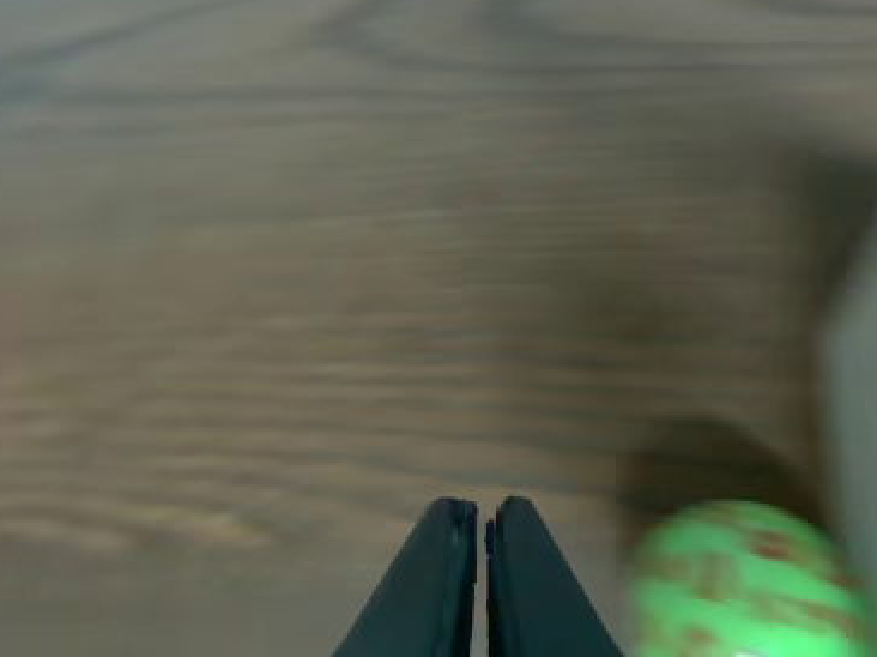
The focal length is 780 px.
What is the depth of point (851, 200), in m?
0.316
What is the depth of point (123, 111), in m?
0.420
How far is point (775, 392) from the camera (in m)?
0.289
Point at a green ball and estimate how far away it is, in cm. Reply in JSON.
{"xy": [746, 603], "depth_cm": 20.5}
